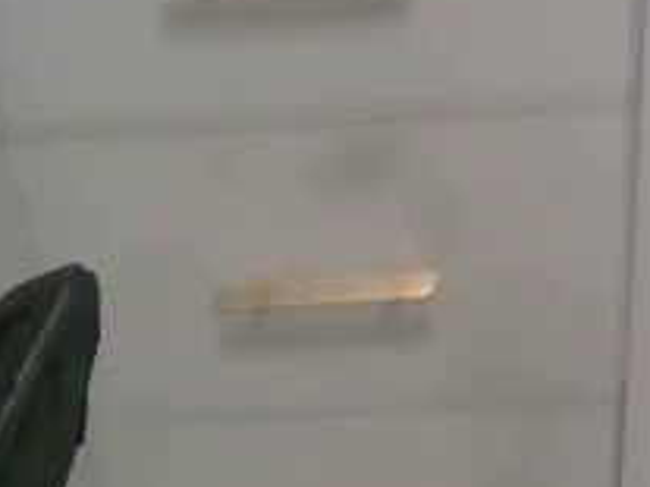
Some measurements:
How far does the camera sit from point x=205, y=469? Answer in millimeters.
875 millimeters
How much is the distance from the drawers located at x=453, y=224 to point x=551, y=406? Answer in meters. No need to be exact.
0.19 meters
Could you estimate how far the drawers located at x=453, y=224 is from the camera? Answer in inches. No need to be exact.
29 inches
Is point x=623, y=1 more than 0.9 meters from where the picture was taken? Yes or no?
No
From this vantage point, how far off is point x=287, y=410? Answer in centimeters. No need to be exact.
84 centimeters
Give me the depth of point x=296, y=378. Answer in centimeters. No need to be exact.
82 centimeters
